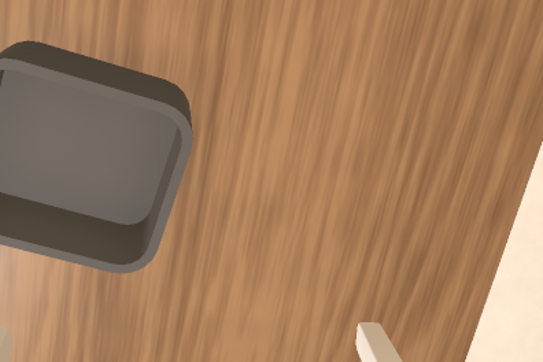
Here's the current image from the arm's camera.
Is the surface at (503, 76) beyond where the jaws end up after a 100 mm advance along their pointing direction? Yes
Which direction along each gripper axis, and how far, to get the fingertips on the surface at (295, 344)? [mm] right by 99; down by 251; forward by 301
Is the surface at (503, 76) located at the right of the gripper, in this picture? Yes
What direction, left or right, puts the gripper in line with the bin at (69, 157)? left
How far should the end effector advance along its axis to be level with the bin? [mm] 294
